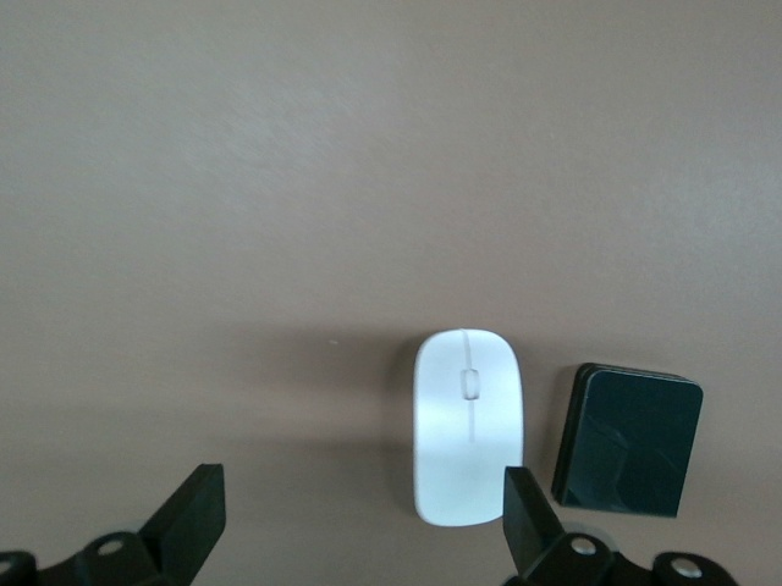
**From the camera's view, the space between the phone seen at <628, 440> and the mouse seen at <467, 423> lies on which side of the mouse seen at <467, 423>, left or right?**
right

**Sweeping your eyes across the image from right to left, which do you reach first, the mouse seen at <467, 423> or the phone seen at <628, 440>?**
the phone

